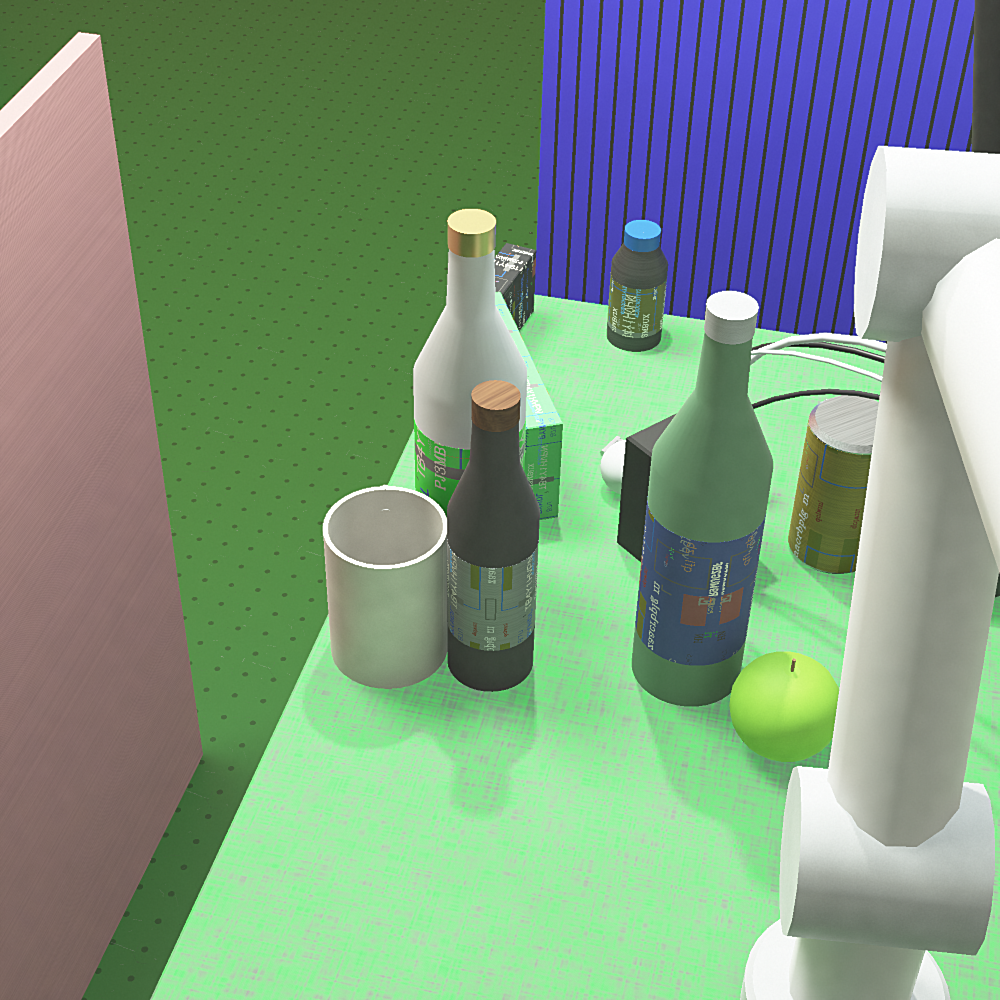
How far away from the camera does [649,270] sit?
55.72 inches

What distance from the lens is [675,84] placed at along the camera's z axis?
1695 millimetres

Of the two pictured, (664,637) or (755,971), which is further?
(664,637)

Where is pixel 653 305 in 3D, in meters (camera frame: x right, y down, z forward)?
(0.130, -0.165, 1.437)

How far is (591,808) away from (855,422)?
0.336 metres

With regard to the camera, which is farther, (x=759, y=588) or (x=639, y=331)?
(x=639, y=331)

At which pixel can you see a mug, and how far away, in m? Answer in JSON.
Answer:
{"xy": [388, 601], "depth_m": 1.104}

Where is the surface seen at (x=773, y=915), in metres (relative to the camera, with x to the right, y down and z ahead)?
(0.165, 0.251, 1.022)

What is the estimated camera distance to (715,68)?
1674 mm

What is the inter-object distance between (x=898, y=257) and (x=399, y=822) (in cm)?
51.8

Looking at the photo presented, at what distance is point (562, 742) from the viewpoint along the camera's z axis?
3.686 ft

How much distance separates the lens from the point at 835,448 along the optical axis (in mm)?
1179

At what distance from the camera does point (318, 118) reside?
335.3 centimetres

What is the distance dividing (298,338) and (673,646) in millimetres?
1757

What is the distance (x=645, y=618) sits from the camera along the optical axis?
1.125 m

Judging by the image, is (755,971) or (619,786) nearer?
(755,971)

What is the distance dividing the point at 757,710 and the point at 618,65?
0.842 metres

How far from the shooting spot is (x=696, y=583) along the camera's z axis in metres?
1.076
